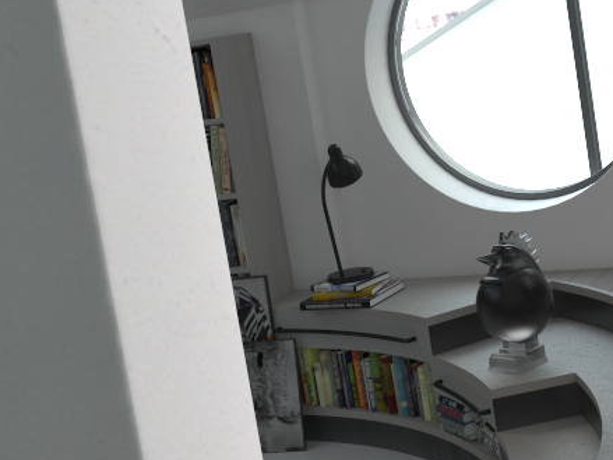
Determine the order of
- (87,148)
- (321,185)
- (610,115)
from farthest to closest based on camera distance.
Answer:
(610,115) → (321,185) → (87,148)

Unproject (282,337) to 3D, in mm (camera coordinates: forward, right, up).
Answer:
(6234, -114, -534)

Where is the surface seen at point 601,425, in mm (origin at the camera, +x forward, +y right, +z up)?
(4433, 1063, -706)

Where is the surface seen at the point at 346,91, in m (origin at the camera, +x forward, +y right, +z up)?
(6.29, 0.21, 0.71)

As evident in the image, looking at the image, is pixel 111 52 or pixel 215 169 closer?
pixel 111 52

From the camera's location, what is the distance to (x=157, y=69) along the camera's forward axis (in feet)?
3.49

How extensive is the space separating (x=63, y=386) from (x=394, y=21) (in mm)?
5573

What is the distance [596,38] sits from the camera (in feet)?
137

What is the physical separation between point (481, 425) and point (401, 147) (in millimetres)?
1661

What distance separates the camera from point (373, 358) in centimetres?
591

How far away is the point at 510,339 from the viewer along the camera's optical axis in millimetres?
4987

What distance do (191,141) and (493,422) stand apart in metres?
3.97

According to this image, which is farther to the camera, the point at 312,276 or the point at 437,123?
the point at 437,123

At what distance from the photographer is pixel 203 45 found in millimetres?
6447

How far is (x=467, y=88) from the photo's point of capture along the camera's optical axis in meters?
26.2

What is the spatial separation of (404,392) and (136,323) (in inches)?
192

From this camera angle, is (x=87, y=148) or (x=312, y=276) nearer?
(x=87, y=148)

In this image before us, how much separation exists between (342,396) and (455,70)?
819 inches

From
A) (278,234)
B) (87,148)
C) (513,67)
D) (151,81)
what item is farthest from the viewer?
(513,67)

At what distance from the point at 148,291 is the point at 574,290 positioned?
4.72 metres

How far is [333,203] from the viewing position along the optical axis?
252 inches

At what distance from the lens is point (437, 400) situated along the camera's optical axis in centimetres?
550

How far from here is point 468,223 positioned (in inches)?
240
